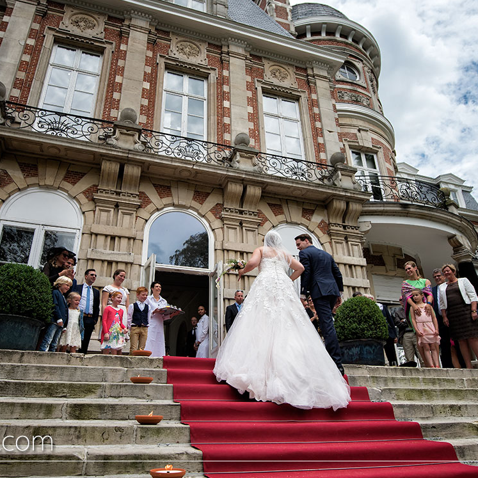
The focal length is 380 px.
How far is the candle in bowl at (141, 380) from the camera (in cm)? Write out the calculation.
Endpoints: (129, 378), (153, 380)
Actual size ≈ 23.5 cm
Apparent size = √((153 − 129)² + (380 − 378)²) = 24 px
Distance from the camera = focal length × actual size ÷ apparent size = 380 × 23.5 ÷ 24 = 372.1 cm
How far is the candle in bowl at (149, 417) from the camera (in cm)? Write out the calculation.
Endpoints: (134, 418), (163, 418)
Actual size ≈ 22.1 cm
Apparent size = 163 − 134 = 29 px
Distance from the camera = focal length × actual size ÷ apparent size = 380 × 22.1 ÷ 29 = 289.6 cm
